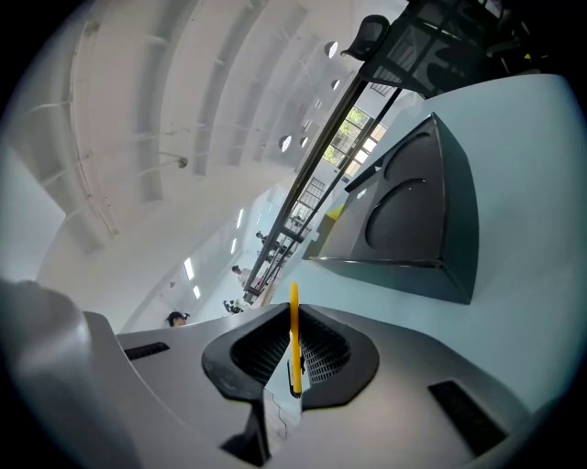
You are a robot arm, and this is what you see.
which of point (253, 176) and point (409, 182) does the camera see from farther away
point (253, 176)
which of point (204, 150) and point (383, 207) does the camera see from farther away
point (204, 150)
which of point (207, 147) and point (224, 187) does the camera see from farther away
point (224, 187)
